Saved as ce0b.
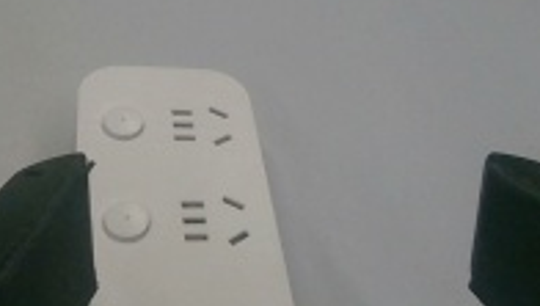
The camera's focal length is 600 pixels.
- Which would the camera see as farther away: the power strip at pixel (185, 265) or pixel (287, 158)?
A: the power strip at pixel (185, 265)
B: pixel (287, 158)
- B
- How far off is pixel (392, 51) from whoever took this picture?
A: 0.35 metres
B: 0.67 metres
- A
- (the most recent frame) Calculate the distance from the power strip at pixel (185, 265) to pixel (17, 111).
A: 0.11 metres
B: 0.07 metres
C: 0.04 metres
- A
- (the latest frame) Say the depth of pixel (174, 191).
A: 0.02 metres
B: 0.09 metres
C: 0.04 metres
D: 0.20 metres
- D
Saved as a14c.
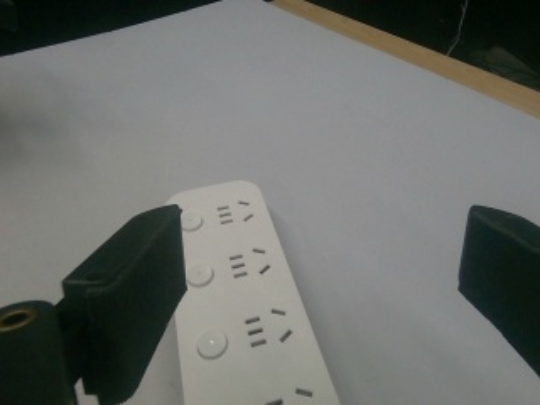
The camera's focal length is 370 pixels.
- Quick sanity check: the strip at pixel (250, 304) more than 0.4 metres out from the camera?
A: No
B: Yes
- A
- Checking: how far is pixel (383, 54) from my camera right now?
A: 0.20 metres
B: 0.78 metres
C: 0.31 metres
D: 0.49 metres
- D
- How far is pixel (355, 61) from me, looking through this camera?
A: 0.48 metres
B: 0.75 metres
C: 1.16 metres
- A
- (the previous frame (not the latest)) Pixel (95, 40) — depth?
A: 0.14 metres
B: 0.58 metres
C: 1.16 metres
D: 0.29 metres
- D
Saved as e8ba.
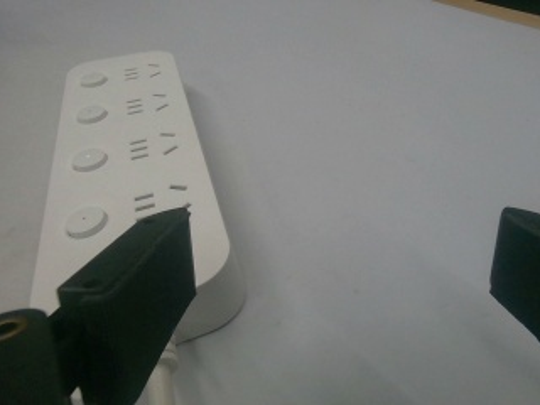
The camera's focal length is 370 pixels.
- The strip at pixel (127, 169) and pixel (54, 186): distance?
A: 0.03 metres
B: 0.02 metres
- A
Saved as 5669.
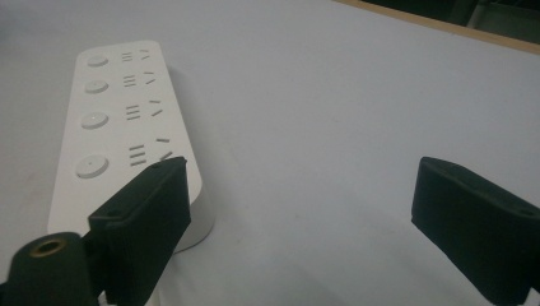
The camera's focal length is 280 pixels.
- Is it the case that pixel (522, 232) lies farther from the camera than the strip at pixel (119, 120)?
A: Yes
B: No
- B
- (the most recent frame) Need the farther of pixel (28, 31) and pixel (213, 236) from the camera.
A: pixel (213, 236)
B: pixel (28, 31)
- B
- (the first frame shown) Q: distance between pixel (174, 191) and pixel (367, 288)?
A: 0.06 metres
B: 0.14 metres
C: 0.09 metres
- C
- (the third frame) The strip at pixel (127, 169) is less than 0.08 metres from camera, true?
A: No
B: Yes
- A
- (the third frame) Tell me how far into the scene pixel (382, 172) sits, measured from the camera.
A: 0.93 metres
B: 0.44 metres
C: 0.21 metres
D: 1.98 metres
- C
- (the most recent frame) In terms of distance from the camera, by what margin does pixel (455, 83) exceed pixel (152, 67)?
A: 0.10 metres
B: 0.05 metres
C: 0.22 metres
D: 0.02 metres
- B
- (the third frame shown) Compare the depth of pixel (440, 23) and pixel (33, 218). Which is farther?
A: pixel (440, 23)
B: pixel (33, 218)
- A
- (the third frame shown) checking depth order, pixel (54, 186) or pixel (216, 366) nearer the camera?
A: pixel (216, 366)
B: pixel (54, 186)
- A
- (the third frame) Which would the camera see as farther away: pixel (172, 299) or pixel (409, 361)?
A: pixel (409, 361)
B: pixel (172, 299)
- A
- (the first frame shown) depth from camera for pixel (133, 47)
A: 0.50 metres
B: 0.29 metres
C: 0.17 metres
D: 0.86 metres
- B
